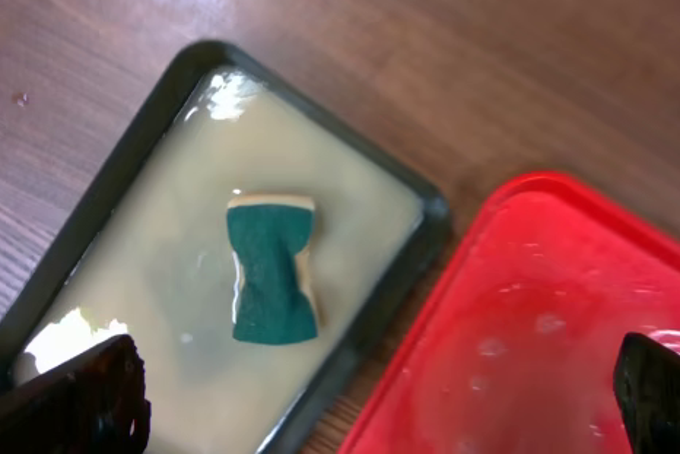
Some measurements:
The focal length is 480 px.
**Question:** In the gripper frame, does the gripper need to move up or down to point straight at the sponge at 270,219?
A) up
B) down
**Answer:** B)

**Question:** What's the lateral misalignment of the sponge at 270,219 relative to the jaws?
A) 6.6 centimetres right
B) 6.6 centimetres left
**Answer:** B)

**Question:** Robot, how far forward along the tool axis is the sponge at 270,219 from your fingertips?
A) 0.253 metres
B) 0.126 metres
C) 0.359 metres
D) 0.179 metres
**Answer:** D)

